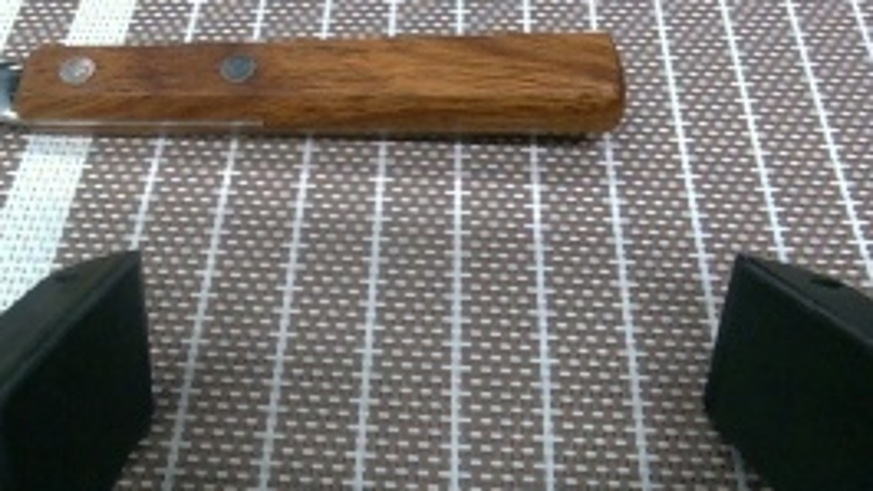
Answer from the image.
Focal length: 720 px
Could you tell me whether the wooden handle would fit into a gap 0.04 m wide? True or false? True
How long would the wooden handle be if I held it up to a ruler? About 0.097 m
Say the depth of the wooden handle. About 0.114 m
